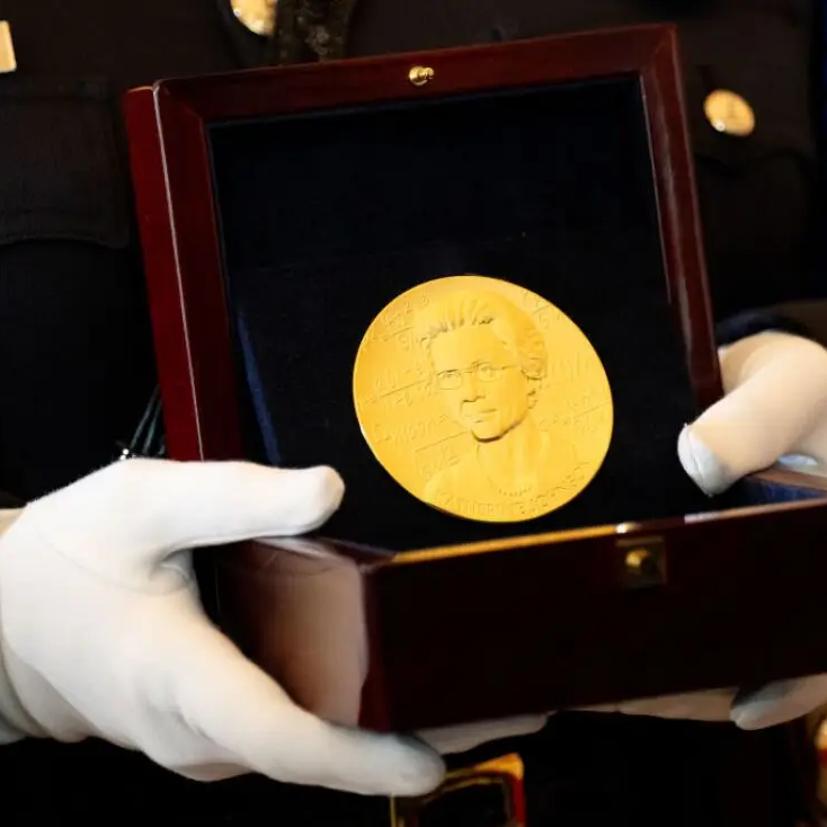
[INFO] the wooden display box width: 18.4cm
